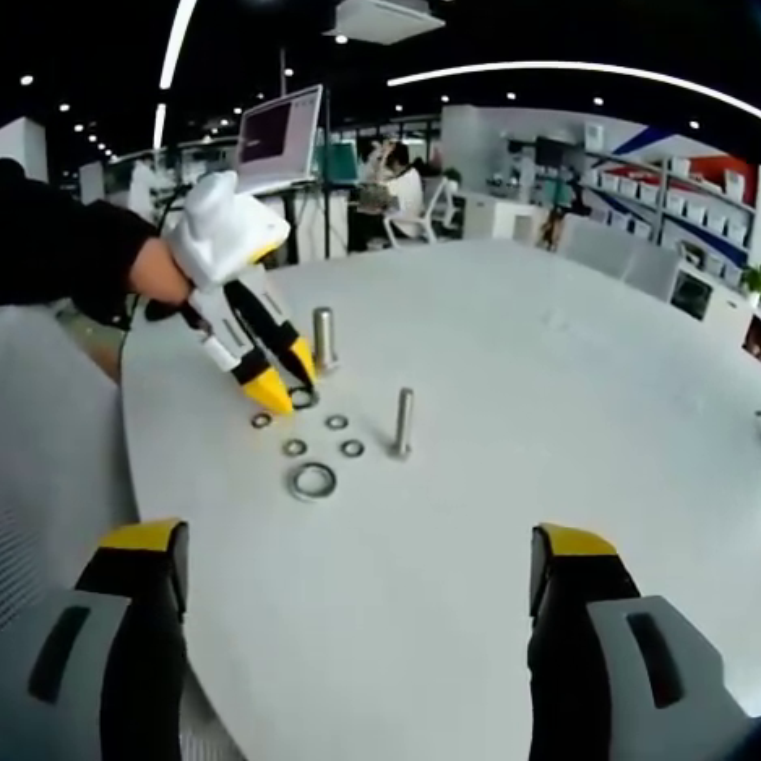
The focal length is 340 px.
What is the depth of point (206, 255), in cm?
22.0
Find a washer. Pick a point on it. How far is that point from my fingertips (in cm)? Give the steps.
Where the fingertips would meet: pixel (356, 535), depth ≈ 12.5 cm
Washer: pixel (310, 481), depth ≈ 24.2 cm
Forward = object depth - fingertip depth = 24.2 - 12.5 = 11.7 cm
Right of the fingertips ≈ -3.0 cm
Down from the fingertips ≈ 1.3 cm
Straight-line distance = √(forward² + right² + down²) = √(11.7² + (-3.0)² + 1.3²) = 12.1 cm
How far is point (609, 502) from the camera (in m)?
0.203
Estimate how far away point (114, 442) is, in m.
0.276
